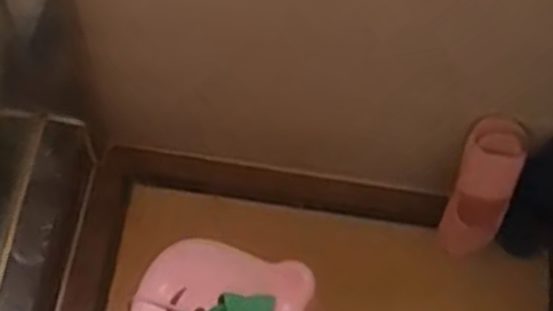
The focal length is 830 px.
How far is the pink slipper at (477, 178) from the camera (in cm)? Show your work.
Opposite edges: (506, 118), (460, 256)
Actual span across the line of sight ≈ 24.0 cm
Apparent span = sqrt((506 - 460)^2 + (256 - 118)^2) = 145 px
Depth = focal length * actual span / apparent span = 830 * 24.0 / 145 = 137.4 cm
